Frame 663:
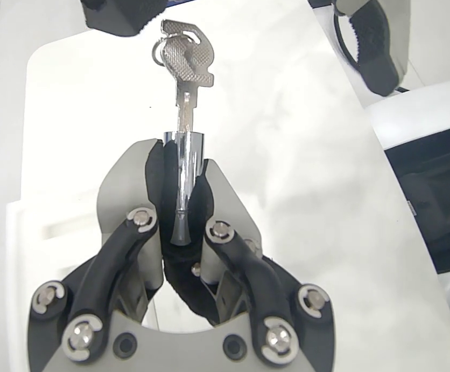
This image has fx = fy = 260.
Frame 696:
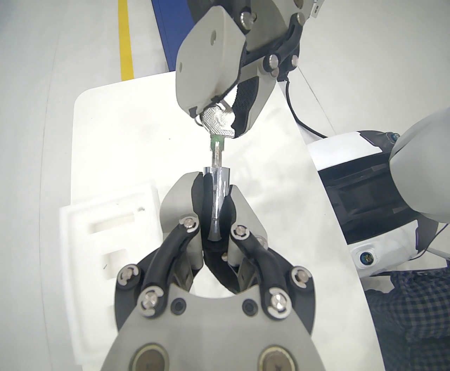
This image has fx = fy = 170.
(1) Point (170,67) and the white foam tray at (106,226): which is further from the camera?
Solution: Point (170,67)
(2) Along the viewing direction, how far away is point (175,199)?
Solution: About 104 millimetres
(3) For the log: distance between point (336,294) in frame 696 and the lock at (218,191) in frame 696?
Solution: About 394 millimetres
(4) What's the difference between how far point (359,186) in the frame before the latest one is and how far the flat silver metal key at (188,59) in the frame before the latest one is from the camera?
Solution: About 293 millimetres
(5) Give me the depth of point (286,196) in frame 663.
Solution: About 404 millimetres
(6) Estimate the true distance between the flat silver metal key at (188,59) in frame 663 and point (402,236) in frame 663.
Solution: About 396 millimetres
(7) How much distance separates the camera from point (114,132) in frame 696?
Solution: About 441 millimetres
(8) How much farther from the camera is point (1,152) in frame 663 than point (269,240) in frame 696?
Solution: 703 millimetres
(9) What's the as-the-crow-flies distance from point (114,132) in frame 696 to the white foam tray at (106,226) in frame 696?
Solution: About 252 millimetres
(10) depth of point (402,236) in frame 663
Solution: About 388 millimetres
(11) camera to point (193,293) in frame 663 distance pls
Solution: About 110 millimetres
